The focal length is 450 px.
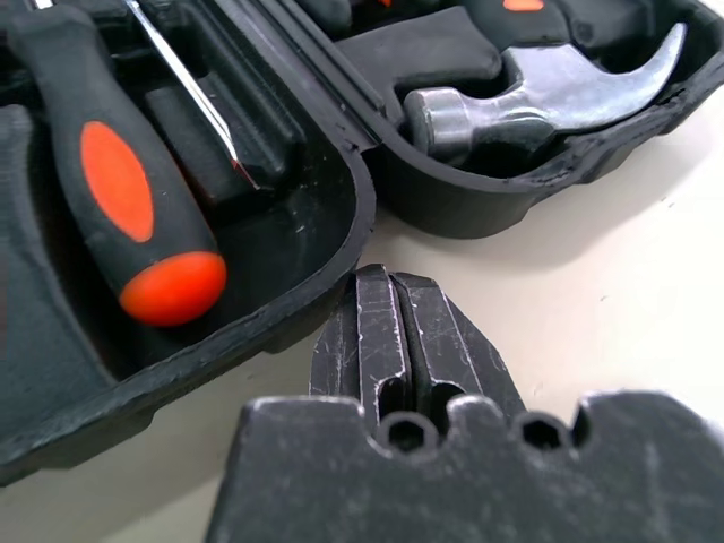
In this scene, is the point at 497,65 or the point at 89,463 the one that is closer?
the point at 89,463

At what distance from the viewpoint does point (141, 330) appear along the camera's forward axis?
99mm

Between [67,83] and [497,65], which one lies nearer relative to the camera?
[67,83]

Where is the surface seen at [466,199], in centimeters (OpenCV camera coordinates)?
(2.6, -1.7, 10.9)

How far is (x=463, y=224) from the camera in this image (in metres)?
0.120

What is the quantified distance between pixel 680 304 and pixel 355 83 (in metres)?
0.110

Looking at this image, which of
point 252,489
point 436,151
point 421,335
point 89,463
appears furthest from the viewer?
point 436,151

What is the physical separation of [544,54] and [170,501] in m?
0.158

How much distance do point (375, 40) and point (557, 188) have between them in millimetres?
72

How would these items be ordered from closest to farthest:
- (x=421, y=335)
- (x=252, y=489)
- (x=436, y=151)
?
1. (x=252, y=489)
2. (x=421, y=335)
3. (x=436, y=151)

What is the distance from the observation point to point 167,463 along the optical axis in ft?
0.307

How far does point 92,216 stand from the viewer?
0.092 m

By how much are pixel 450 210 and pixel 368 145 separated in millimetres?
27

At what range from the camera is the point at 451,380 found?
6.2 cm

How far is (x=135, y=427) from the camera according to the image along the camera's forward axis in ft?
0.261

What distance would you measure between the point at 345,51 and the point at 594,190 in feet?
0.297

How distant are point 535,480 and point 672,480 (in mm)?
13

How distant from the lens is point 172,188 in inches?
3.87

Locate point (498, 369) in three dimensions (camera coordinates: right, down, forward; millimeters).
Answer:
(20, 15, 65)

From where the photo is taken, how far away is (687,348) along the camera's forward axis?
0.389 feet

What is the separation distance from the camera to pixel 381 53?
133mm

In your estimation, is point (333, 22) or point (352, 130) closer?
point (352, 130)

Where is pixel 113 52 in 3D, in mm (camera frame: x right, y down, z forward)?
(-73, -64, 131)
